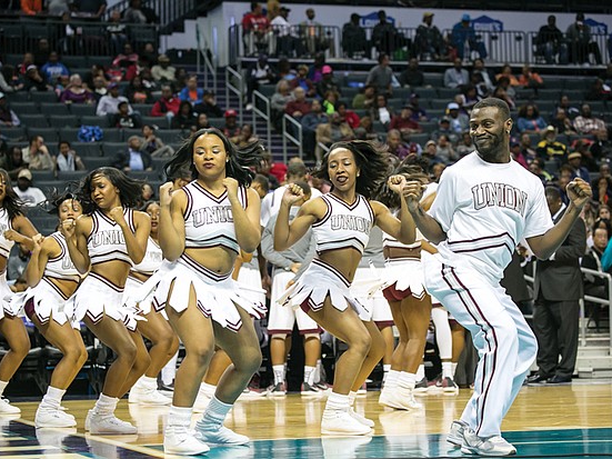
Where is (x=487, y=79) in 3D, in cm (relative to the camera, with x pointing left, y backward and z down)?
(-367, -2294, -304)

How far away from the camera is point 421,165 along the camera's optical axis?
10.0 m

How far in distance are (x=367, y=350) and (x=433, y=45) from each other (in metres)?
17.6

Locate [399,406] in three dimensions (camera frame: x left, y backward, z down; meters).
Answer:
(-0.74, -8.97, 1.40)

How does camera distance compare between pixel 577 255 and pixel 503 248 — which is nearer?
pixel 503 248

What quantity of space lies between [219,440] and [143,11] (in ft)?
55.0

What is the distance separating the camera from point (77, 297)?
802cm

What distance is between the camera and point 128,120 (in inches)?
702

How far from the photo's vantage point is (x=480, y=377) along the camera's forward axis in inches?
231

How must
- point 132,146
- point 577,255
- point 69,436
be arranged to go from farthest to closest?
point 132,146, point 577,255, point 69,436

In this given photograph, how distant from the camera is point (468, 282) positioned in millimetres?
5961

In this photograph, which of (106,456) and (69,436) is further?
(69,436)

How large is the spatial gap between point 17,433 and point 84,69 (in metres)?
12.8

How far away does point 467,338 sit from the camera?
11.6 metres

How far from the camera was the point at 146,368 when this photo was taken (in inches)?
342

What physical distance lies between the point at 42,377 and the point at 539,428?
20.2ft

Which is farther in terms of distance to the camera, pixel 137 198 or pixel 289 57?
pixel 289 57

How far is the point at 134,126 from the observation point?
58.8 feet

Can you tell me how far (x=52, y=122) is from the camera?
17.7m

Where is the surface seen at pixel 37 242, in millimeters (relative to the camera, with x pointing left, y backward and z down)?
(2108, -8850, 105)

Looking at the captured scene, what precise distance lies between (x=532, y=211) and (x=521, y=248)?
22.6 ft

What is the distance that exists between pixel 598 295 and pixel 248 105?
8721 mm

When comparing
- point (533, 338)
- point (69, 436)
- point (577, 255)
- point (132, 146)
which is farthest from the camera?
point (132, 146)
